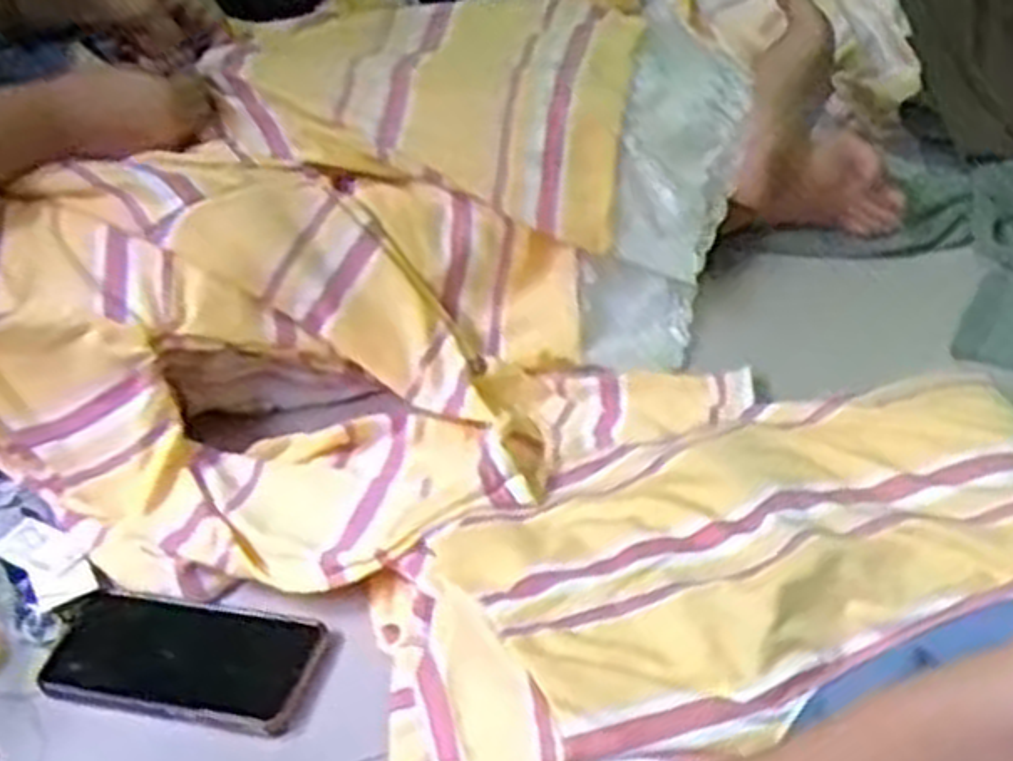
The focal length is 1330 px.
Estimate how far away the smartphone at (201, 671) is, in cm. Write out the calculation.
Edges: (60, 638), (314, 684)
Actual span across the line of sight ≈ 15.8 cm
Span in the image = sqrt((314 - 60)^2 + (684 - 638)^2) = 258 px
Depth = focal length * actual span / span in the image = 1330 * 15.8 / 258 = 81.4 cm
